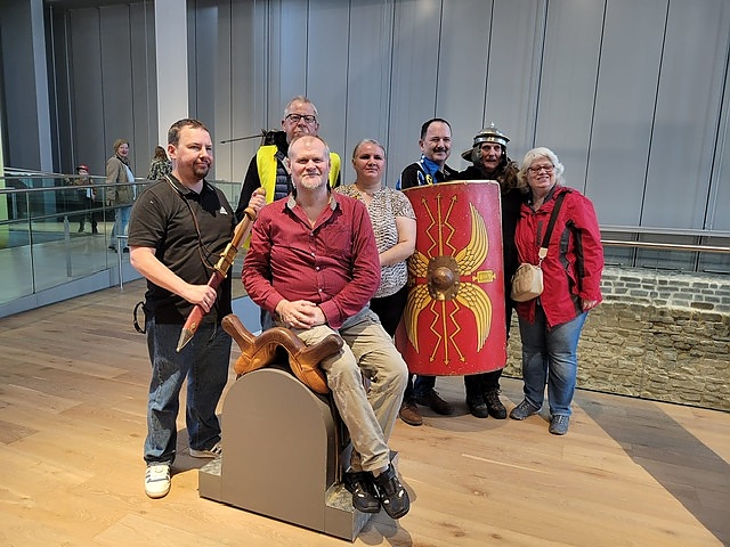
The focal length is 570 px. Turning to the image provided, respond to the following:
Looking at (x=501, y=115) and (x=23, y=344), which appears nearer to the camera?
(x=23, y=344)

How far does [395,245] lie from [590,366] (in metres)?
2.74

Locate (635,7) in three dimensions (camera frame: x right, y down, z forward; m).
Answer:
(2.82, -2.78, 5.98)

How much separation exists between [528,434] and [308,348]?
4.85 ft

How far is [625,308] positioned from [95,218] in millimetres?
5150

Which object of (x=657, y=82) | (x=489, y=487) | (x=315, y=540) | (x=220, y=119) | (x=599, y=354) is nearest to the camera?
(x=315, y=540)

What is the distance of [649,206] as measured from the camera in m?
6.25

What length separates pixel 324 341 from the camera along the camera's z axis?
185 centimetres

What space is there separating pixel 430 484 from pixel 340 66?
6.18 meters

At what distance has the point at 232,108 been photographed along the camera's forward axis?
810 cm

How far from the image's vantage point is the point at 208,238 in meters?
2.19

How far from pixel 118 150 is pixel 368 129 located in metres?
3.09

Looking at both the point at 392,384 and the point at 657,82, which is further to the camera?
the point at 657,82

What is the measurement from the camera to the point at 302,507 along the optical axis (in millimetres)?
1999

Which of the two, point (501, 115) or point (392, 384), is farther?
point (501, 115)

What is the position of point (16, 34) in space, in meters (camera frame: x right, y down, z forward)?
(-5.53, -3.79, 9.10)

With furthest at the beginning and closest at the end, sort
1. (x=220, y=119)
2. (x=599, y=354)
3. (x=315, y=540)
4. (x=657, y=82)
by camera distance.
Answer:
(x=220, y=119), (x=657, y=82), (x=599, y=354), (x=315, y=540)

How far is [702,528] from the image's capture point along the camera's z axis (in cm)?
211

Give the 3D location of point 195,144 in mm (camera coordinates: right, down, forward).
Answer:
(-619, -473, 2098)

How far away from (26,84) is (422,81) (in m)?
6.60

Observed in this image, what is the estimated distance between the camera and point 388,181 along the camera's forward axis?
737 cm

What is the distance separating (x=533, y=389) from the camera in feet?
10.1

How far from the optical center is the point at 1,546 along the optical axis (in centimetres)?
189
